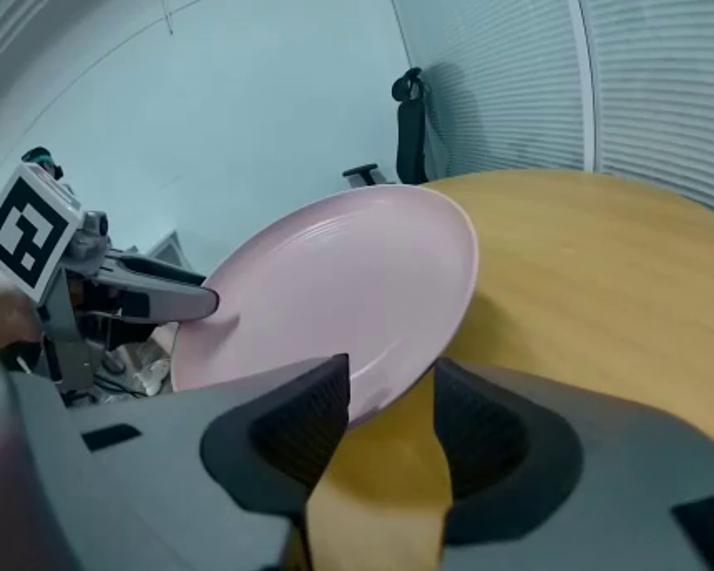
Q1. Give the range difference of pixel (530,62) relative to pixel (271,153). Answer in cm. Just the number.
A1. -108.9

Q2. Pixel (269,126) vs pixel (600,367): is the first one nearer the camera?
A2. No

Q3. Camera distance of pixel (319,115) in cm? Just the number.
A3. 145.5

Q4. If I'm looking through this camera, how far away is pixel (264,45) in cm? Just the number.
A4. 114.9

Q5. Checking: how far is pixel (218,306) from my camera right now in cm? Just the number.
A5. 19.9

